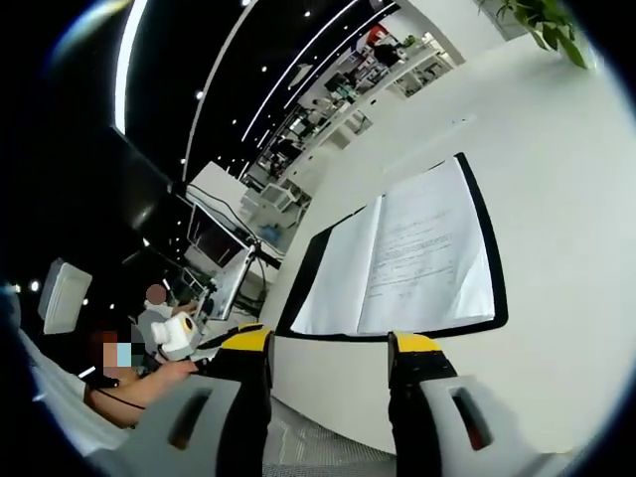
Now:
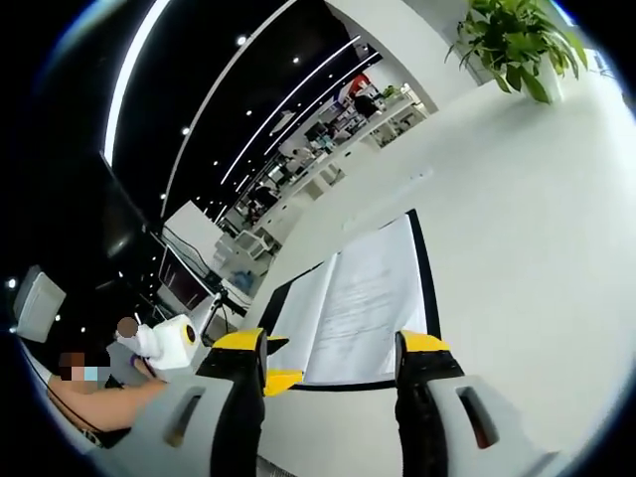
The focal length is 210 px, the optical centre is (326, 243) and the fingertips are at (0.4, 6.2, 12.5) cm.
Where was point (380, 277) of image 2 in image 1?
[434, 219]
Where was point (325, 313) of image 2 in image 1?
[376, 258]
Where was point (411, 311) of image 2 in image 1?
[476, 253]
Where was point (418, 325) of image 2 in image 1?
[482, 269]
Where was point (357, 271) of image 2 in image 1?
[407, 213]
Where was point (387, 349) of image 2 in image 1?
[454, 292]
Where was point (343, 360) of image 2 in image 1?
[402, 307]
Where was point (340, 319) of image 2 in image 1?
[394, 263]
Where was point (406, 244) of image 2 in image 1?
[459, 186]
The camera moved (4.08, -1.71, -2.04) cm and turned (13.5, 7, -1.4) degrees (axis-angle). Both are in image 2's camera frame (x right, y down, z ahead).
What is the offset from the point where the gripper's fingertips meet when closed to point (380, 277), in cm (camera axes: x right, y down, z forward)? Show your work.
In image 1: (434, 219)
Lens distortion: too large to triangulate
Depth by eye: about 31.6 cm
Right of the camera: about 8.3 cm
Down from the camera: about 5.4 cm
From the fingertips = (right, down, depth) - fingertips = (8.3, 5.4, 31.6) - (0.4, 6.2, 12.5) = (7.9, -0.8, 19.1) cm
Between the fingers? no
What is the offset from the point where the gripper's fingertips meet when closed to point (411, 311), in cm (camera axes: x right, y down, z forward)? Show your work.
In image 1: (476, 253)
Lens distortion: too large to triangulate
Depth by eye: about 22.3 cm
Right of the camera: about 10.0 cm
Down from the camera: about 8.0 cm
From the fingertips = (right, down, depth) - fingertips = (10.0, 8.0, 22.3) - (0.4, 6.2, 12.5) = (9.6, 1.8, 9.8) cm
Between the fingers? no
